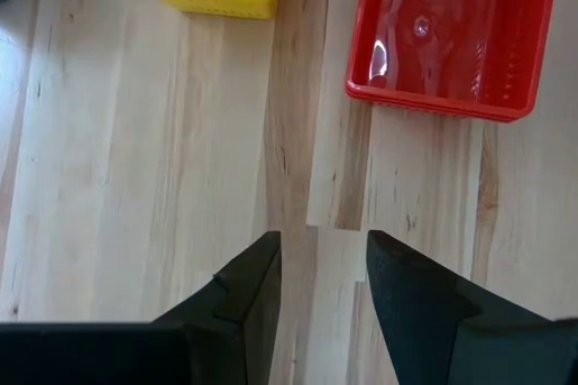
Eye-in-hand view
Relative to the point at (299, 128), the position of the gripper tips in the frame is lower.
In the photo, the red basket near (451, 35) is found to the right of the gripper.
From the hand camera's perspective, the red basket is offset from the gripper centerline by 7.0 cm up.
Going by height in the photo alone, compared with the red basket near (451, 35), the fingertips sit lower.
